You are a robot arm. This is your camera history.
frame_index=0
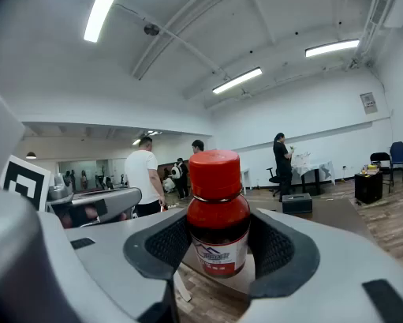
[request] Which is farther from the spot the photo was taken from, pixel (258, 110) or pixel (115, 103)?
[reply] pixel (258, 110)
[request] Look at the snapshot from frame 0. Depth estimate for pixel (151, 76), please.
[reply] 2.82 m
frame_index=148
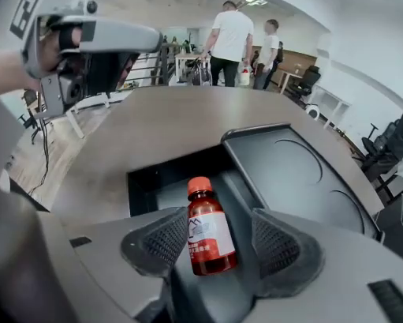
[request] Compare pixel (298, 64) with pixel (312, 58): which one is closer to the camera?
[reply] pixel (312, 58)
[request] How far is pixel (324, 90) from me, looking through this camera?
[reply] 1.57 m
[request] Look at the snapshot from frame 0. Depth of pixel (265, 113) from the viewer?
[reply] 3.37 m
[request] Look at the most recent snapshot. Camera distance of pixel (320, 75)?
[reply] 1.70 m
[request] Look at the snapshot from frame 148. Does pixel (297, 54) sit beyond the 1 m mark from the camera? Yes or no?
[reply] yes
